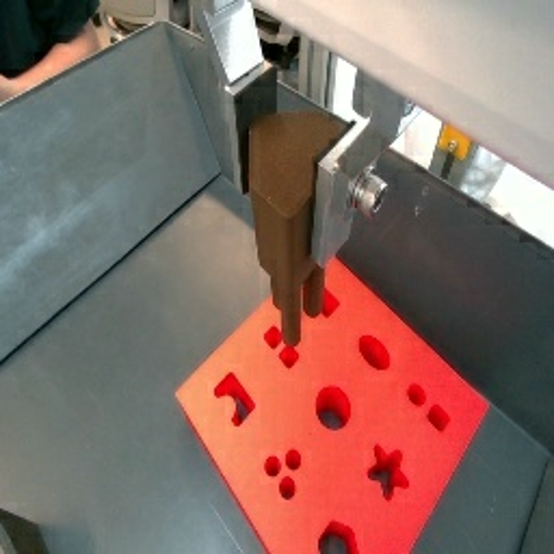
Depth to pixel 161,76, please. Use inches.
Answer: 21.0
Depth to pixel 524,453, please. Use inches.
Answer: 14.3
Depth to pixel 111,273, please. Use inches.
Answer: 19.4
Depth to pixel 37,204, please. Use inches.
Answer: 17.9
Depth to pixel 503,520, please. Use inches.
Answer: 13.1
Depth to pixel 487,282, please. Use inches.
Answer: 13.2
